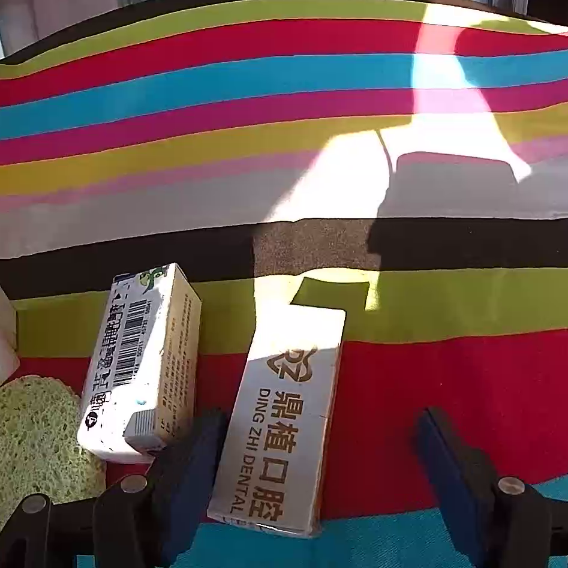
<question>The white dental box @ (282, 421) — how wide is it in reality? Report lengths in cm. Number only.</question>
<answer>3.0</answer>
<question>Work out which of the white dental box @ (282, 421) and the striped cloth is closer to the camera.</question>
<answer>white dental box</answer>
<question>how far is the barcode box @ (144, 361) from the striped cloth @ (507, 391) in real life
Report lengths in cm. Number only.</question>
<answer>13.3</answer>
